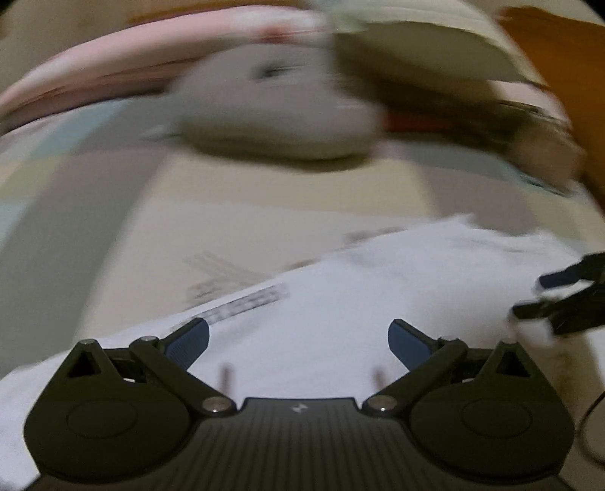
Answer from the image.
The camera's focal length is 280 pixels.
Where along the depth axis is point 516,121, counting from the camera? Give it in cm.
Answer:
43.2
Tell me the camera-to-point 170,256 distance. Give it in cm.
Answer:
24.1
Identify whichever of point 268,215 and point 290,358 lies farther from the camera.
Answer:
point 268,215
